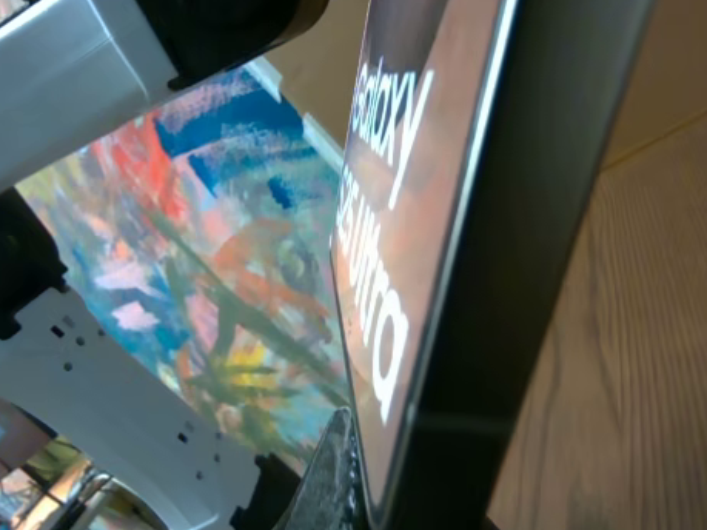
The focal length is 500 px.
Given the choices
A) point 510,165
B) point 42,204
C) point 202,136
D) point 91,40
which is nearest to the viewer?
point 510,165

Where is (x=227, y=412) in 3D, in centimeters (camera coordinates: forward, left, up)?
(146.8, 36.9, -43.1)

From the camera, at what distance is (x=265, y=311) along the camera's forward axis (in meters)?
1.14

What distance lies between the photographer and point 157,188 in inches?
40.22

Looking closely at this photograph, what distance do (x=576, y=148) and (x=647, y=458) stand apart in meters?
0.40

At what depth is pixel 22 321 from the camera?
0.988ft

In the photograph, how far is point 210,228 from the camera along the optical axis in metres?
1.04

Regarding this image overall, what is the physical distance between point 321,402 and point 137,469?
0.99 meters

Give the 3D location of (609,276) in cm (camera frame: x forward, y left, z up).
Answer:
(51.7, -26.8, -1.2)

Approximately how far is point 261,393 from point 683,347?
1.12 m

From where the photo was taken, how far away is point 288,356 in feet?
3.98

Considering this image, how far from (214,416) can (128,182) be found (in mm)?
781

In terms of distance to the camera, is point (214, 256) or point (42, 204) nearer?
point (214, 256)

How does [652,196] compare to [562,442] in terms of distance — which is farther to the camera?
[652,196]

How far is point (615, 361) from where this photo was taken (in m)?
0.43

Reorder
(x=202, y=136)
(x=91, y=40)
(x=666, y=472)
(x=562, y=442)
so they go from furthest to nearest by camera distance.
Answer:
(x=202, y=136)
(x=562, y=442)
(x=666, y=472)
(x=91, y=40)

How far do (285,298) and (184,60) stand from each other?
0.93 m

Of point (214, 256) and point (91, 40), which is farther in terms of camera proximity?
point (214, 256)

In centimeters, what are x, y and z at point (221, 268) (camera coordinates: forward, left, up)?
(110.5, 29.1, -0.9)

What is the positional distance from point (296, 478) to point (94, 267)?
105.9cm

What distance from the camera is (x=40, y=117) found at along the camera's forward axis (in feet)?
0.70

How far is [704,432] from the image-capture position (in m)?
0.33

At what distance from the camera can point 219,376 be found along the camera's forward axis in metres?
1.37
